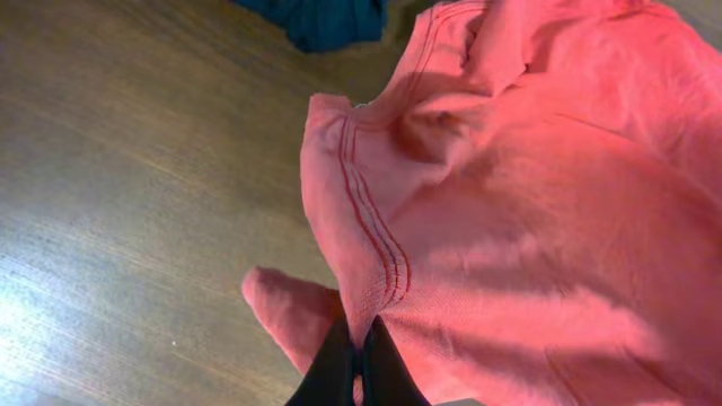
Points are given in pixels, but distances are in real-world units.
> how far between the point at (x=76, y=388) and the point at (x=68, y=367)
around 18 millimeters
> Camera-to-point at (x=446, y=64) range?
around 291 millimeters
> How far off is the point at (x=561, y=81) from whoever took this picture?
around 300 millimeters
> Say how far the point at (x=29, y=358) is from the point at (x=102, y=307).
around 63 millimeters
